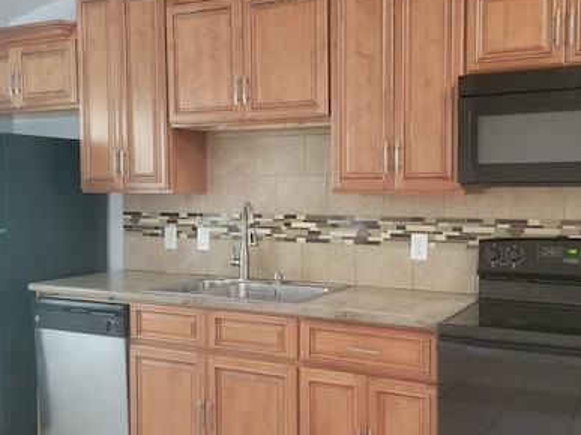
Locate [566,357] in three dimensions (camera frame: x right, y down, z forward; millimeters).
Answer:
(846, 430, 1910)

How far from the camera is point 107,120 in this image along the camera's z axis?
3.31 meters

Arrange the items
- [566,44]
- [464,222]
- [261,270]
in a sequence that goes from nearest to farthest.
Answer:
[566,44], [464,222], [261,270]

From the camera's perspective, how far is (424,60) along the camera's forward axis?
247 cm

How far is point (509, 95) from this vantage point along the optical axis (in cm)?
227

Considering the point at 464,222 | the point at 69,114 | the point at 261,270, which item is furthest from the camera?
the point at 69,114

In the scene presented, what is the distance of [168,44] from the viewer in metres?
3.10

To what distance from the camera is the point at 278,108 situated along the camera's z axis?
9.26 ft

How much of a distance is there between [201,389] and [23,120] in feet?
7.47

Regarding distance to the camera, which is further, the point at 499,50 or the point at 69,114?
the point at 69,114

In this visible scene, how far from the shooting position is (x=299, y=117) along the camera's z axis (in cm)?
278

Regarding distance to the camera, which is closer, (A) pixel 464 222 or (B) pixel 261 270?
(A) pixel 464 222

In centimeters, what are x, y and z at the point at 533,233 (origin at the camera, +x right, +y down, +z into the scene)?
(100, 6, 258)

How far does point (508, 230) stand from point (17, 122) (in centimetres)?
308

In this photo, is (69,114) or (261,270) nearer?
(261,270)

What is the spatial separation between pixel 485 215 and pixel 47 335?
2.14m

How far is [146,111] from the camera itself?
10.5 ft

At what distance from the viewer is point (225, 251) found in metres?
3.44

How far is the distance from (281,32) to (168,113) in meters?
0.71

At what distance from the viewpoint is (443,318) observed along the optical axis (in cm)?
223

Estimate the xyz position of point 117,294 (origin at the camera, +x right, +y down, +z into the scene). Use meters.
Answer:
(-0.77, 0.35, 2.98)

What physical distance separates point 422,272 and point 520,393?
36.4 inches

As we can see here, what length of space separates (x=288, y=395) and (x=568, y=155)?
139 cm
